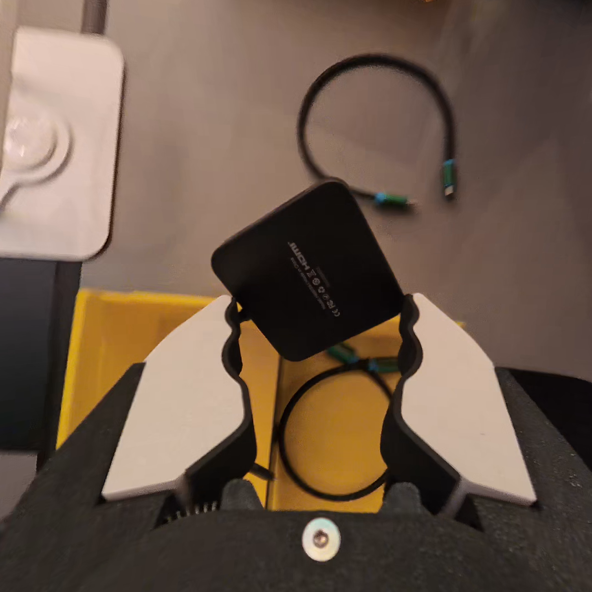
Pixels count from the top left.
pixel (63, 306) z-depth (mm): 341
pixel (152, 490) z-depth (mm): 60
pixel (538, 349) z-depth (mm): 322
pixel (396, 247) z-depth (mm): 339
